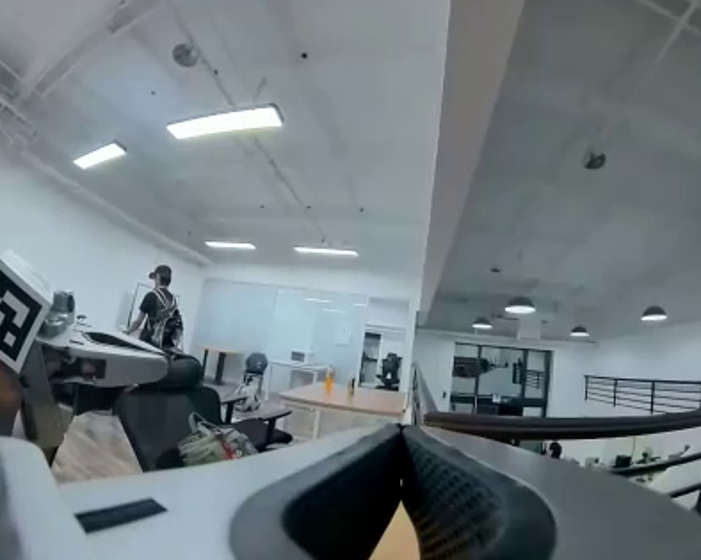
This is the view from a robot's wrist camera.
- Is the camera closer to the spot at (477, 251) than to the spot at (607, 226)?
- No
- Is the camera closer to the spot at (381, 340) than to the spot at (351, 63)?
- No
- Give an estimate of the distance between the spot at (351, 63) and the spot at (607, 226). Use meters.
- Approx. 4.17 m
- What distance separates the spot at (545, 406) from the camera? Use meters.
- Approx. 5.01 m
- Tell me if the spot at (555, 329) is beyond 2 m from the camera.
- Yes
- Estimate the distance from the camera to the spot at (187, 331). Use meters.
- Approx. 5.76 m
- What's the straight distance from the spot at (381, 340) over to the spot at (545, 406)? Use meters.
- Approx. 4.42 m
